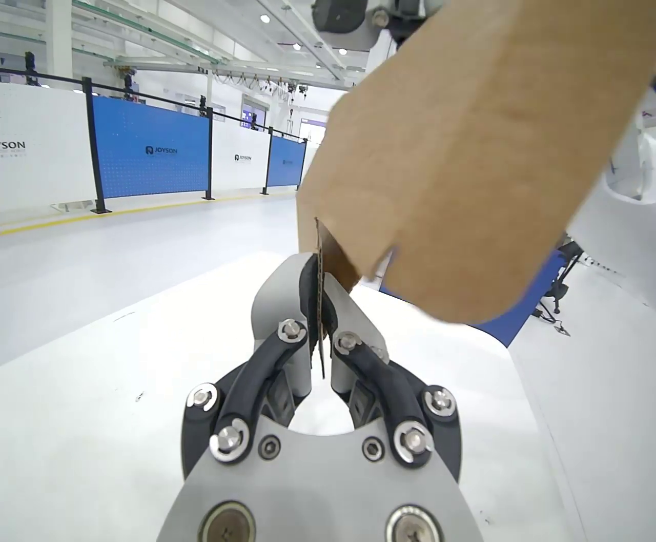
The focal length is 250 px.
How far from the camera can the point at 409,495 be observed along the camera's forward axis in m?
0.051

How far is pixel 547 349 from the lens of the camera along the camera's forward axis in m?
1.937

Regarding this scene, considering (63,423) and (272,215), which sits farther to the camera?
(272,215)

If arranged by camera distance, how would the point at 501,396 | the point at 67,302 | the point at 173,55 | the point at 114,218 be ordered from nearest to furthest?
1. the point at 501,396
2. the point at 67,302
3. the point at 114,218
4. the point at 173,55

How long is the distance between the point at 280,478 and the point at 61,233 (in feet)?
8.837

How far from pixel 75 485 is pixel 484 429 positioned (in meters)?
0.424

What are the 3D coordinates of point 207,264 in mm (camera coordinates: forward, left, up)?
(1913, 881, 107)

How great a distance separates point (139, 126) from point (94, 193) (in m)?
0.835

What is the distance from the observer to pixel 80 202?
7.081ft

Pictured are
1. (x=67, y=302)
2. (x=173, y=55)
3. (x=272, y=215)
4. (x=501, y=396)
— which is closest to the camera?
(x=501, y=396)

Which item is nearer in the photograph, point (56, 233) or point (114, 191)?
point (56, 233)

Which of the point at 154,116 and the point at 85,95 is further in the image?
the point at 154,116

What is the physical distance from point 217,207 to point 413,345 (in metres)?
3.483

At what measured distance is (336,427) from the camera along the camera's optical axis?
26.5cm

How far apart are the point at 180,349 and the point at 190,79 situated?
7.022 m

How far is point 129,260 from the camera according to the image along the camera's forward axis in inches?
67.00

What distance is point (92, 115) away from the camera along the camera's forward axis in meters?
2.002

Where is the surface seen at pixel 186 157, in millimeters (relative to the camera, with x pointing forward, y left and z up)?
(3010, 1676, 1508)

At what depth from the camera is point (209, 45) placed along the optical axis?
4.891 m

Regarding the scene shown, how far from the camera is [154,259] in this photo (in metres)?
1.782

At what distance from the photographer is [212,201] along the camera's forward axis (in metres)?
3.508

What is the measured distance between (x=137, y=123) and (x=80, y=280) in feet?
6.298

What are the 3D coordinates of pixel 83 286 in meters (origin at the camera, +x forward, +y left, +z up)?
(1.349, 1.367, -0.051)
